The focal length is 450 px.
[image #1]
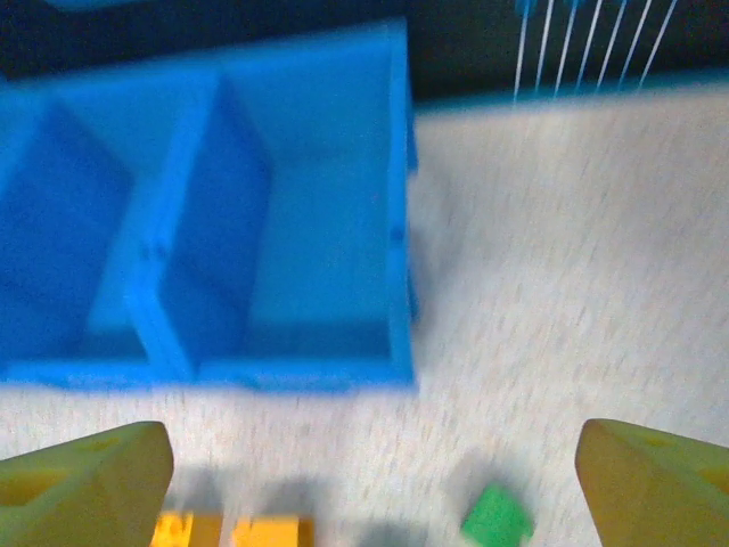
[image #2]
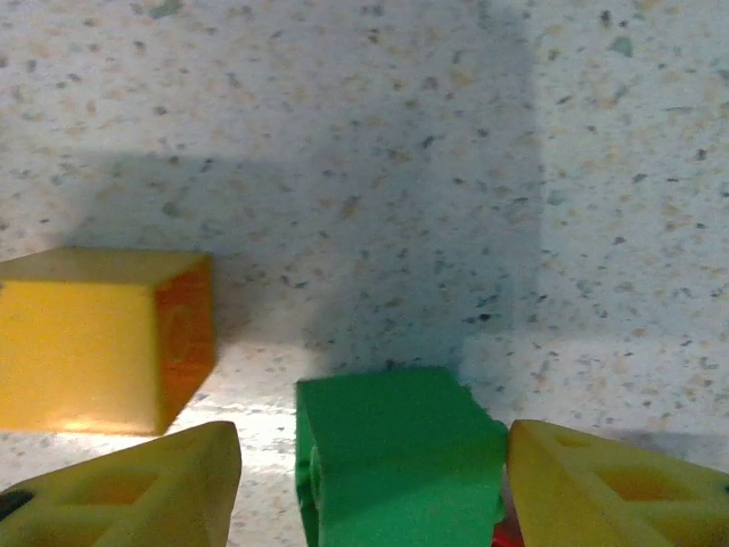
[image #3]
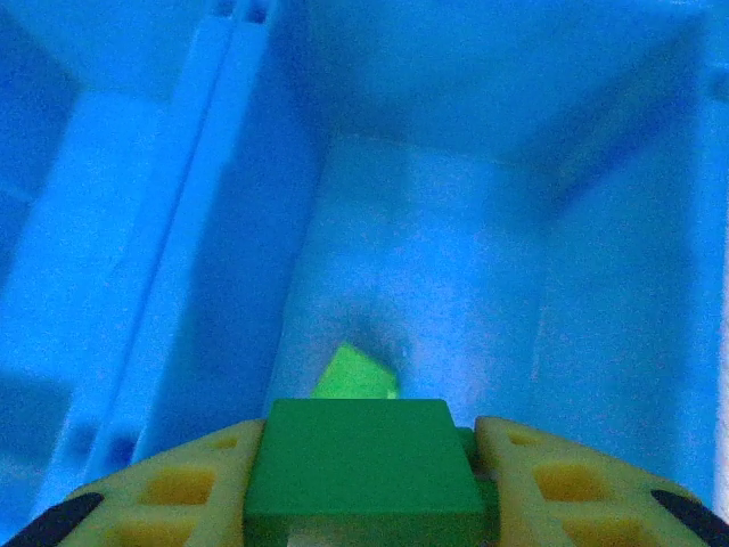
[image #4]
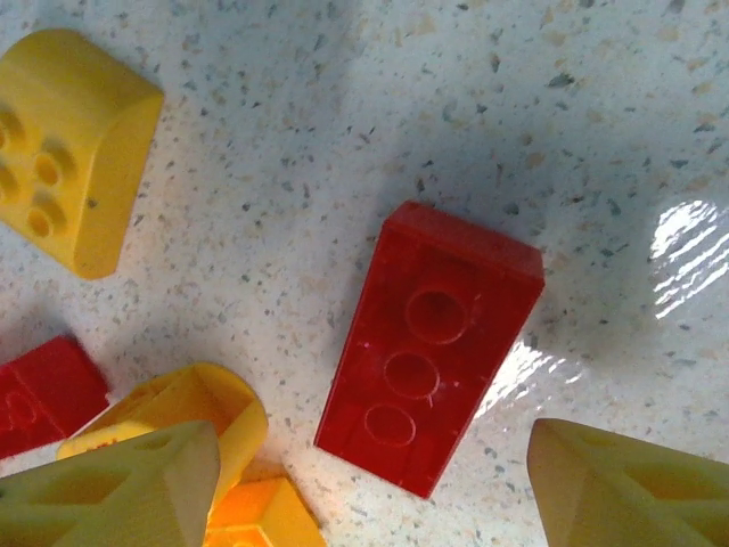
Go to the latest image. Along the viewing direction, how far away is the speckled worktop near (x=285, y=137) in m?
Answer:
0.108 m
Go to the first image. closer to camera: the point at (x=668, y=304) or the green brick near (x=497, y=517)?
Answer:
the green brick near (x=497, y=517)
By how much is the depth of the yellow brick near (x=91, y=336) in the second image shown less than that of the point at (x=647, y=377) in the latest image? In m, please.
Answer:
0.020 m
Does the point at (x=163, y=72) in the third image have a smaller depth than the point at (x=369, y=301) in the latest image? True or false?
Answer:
false
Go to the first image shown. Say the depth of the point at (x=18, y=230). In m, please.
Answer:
0.331 m
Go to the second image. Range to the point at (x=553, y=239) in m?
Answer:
0.109 m
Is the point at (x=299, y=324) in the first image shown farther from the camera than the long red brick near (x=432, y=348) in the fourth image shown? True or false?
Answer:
true
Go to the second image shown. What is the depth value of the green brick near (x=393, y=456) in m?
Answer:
0.085 m
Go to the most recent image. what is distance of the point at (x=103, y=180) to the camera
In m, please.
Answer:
0.114 m
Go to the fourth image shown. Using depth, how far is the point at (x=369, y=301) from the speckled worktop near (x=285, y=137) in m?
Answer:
0.046 m
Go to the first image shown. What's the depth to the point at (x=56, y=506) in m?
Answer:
0.061 m
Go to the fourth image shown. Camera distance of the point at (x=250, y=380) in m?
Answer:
0.144 m
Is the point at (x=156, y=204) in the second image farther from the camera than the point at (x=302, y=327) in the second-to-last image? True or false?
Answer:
false
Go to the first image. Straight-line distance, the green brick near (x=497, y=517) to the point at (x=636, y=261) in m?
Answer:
0.205 m
